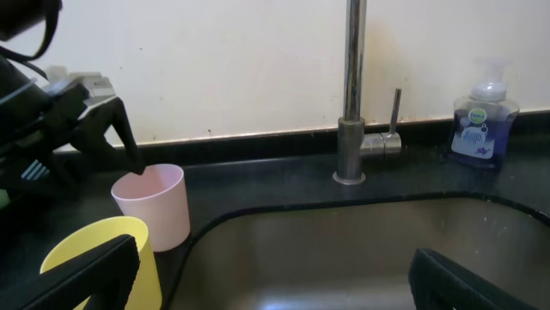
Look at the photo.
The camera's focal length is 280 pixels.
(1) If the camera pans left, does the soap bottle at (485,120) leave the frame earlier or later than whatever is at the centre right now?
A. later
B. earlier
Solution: B
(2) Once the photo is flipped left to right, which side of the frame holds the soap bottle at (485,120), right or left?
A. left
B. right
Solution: A
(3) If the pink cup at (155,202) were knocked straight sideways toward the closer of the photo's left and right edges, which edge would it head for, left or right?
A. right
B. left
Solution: B
